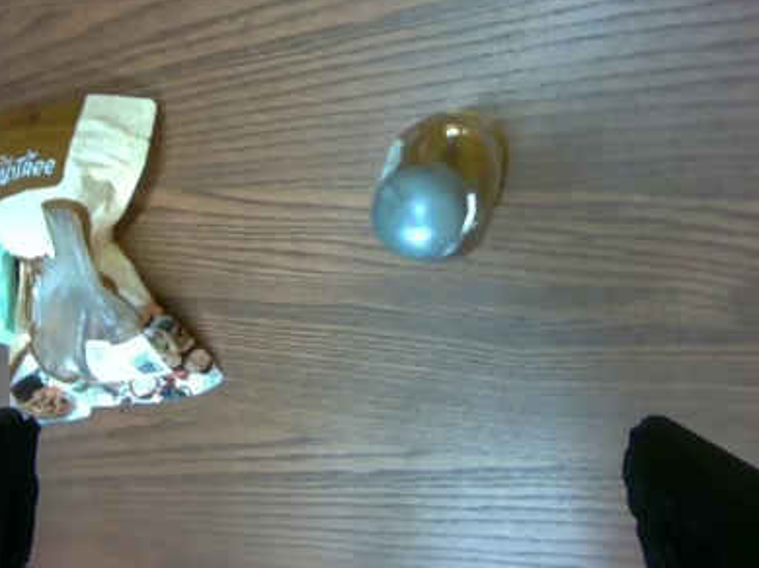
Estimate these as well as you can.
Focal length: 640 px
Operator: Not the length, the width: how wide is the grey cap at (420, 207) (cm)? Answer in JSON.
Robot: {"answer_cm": 3.0}
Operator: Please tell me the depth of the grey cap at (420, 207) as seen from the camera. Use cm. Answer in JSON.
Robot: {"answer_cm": 19.6}
